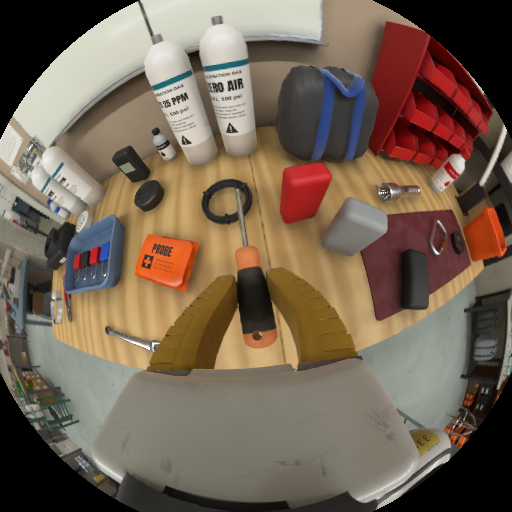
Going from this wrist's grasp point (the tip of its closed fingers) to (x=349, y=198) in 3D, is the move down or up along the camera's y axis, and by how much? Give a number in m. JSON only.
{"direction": "up", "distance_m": 0.100}

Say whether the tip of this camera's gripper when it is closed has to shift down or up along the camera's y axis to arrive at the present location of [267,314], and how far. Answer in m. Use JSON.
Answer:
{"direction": "down", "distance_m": 0.022}

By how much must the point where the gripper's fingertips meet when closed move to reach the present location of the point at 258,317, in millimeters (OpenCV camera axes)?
(6, 24, -25)

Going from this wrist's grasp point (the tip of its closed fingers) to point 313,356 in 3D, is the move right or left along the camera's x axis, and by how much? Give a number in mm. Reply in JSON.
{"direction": "right", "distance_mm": 26}

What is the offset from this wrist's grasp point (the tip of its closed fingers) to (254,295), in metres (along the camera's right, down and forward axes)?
(0.002, 0.005, -0.017)

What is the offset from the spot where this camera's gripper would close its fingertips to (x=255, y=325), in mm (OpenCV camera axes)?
(3, 31, -26)

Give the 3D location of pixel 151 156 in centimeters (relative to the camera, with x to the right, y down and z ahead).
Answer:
(-33.3, -31.7, 40.3)

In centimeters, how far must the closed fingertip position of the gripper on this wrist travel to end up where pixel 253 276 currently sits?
1.4

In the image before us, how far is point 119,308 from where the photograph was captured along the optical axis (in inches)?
10.69

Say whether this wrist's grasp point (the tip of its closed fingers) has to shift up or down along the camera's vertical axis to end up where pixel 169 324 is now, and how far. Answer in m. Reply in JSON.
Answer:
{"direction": "down", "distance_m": 0.092}

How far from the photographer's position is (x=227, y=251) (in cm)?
28.9

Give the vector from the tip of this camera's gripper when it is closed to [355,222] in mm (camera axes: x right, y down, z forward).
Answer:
(121, -69, 8)

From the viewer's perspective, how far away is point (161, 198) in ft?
1.09

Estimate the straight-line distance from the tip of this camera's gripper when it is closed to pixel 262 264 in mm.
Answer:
114

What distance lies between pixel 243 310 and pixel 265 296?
24 mm

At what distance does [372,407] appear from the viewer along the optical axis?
0.070ft

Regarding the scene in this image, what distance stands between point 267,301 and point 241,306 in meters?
0.02

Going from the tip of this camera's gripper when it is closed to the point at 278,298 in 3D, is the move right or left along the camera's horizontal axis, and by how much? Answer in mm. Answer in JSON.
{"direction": "right", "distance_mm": 21}

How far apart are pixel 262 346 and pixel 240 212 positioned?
5.77 inches

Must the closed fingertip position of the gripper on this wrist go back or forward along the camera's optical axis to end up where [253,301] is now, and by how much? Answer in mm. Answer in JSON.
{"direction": "back", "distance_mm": 18}
